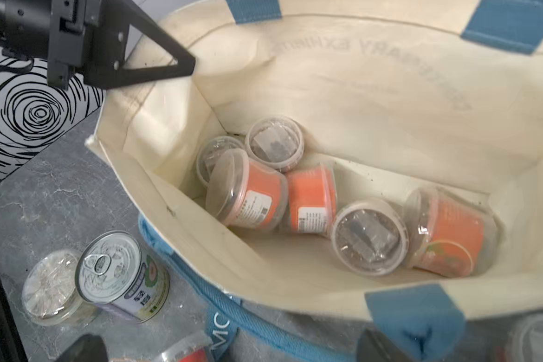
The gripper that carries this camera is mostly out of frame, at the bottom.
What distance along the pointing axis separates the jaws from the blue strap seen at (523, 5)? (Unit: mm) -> 136
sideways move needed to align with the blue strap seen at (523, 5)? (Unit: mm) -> right: 165
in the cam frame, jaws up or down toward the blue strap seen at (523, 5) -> up
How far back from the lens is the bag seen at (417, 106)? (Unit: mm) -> 273
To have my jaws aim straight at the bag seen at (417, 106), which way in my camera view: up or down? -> up
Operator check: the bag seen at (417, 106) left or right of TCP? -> right
